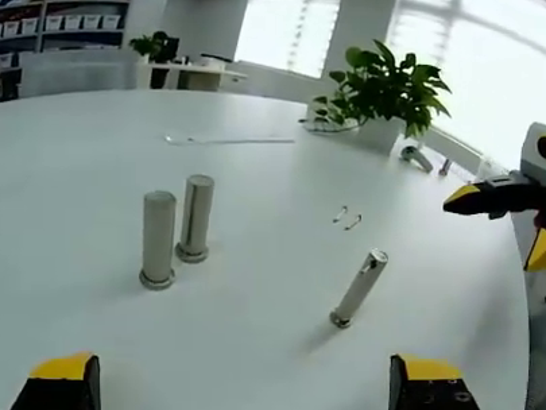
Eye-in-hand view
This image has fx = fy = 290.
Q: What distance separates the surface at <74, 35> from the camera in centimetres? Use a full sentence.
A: From the lens, the surface at <74, 35> is about 314.2 centimeters away.
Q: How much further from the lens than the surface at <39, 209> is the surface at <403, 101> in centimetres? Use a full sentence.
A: The offset in depth of the surface at <403, 101> relative to the surface at <39, 209> is 58.5 centimeters.
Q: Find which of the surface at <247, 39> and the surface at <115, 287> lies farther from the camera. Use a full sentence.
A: Between the surface at <115, 287> and the surface at <247, 39>, the one that lies farther from the camera is the surface at <247, 39>.
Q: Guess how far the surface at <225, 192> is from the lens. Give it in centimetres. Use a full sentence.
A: Measured from the camera, the surface at <225, 192> is 32.7 centimeters away.
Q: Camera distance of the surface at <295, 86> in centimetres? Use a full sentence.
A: The surface at <295, 86> has a depth from the camera of 316.9 centimeters.
